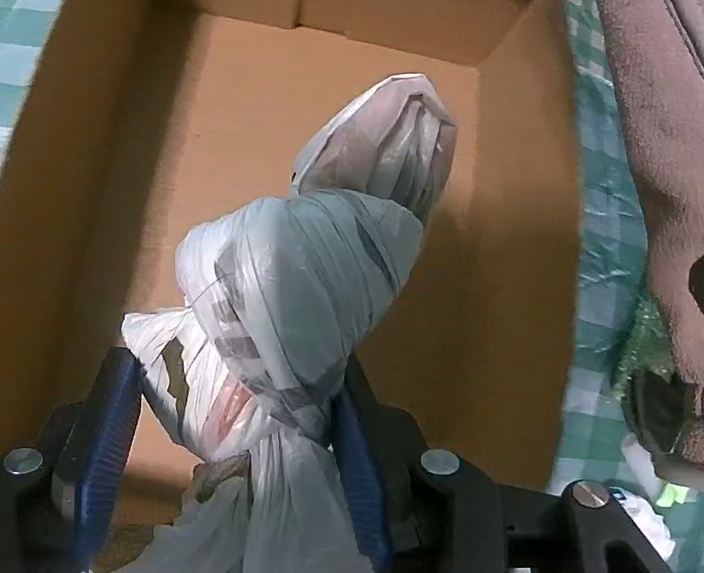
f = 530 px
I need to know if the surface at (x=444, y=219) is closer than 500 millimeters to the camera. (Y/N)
Y
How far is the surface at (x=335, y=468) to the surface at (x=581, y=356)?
272 millimeters
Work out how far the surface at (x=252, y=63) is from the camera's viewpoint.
298 millimeters
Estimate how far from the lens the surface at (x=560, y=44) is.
219 millimeters
